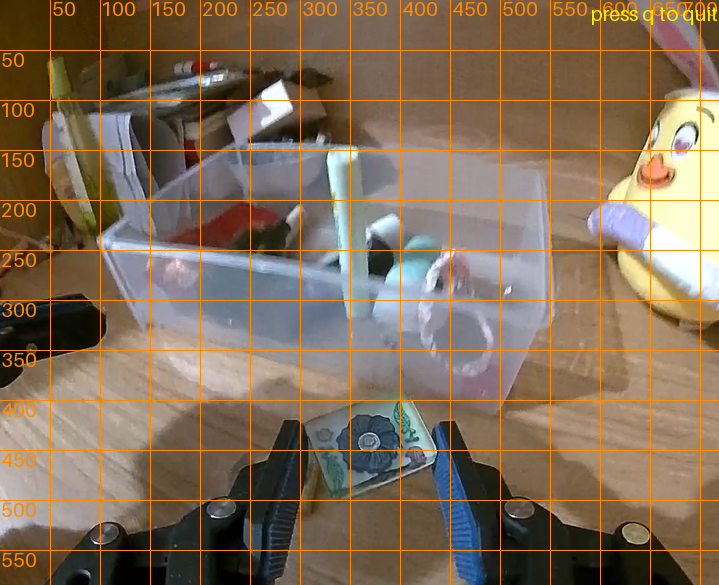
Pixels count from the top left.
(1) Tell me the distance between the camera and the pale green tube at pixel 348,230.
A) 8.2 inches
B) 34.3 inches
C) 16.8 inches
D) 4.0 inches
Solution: A)
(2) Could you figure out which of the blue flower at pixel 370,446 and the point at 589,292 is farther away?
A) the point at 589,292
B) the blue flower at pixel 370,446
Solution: A)
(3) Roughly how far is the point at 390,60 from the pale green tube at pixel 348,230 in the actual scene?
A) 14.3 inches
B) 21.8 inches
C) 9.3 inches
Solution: C)
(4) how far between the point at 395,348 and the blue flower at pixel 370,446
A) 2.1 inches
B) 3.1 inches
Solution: B)
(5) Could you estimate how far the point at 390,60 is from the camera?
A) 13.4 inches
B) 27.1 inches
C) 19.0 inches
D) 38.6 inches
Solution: A)
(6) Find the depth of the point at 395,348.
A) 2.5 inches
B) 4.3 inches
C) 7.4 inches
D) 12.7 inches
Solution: C)
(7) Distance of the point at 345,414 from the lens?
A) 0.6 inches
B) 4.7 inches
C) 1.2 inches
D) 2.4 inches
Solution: B)
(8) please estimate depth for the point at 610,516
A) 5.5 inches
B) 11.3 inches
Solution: A)
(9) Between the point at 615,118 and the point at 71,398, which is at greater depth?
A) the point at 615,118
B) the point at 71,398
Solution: A)
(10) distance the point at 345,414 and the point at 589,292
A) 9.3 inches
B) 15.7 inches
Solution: A)
